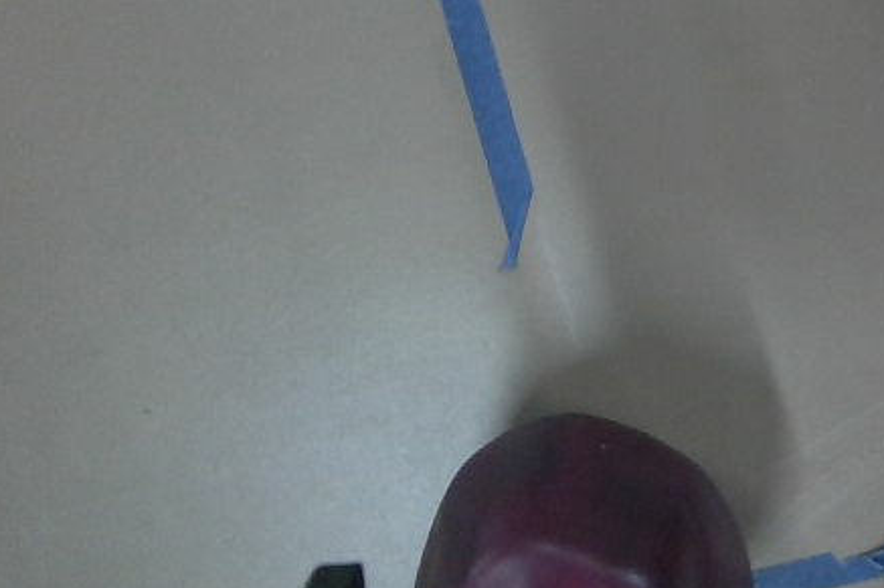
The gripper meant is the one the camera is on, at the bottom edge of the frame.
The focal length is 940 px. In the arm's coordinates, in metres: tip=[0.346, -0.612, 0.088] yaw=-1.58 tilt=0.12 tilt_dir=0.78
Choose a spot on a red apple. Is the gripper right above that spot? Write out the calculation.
Red apple: at (583, 582)
Going straight down, the gripper lands at: (649, 520)
Error right in the picture ~ -0.013 m
Error up in the picture ~ -0.010 m
Picture right, in the arm's axes = (cos(yaw), sin(yaw)) = (cos(-1.58), sin(-1.58)) = (-0.009, -1.000)
Picture up, in the arm's axes = (-sin(yaw), cos(yaw)) = (1.000, -0.009)
Move = error right * picture right + error up * picture up = -0.013 * (-0.009, -1.000) + (-0.010) * (1.000, -0.009) = (-0.010, 0.013) m
Goal = tip + move = (0.346, -0.612) + (-0.010, 0.013) = (0.336, -0.599) m
Distance to move = sqrt((-0.010)**2 + 0.013**2) = 0.016 m
Lined up (within 0.02 m)? 0.016 < 0.02, so yes
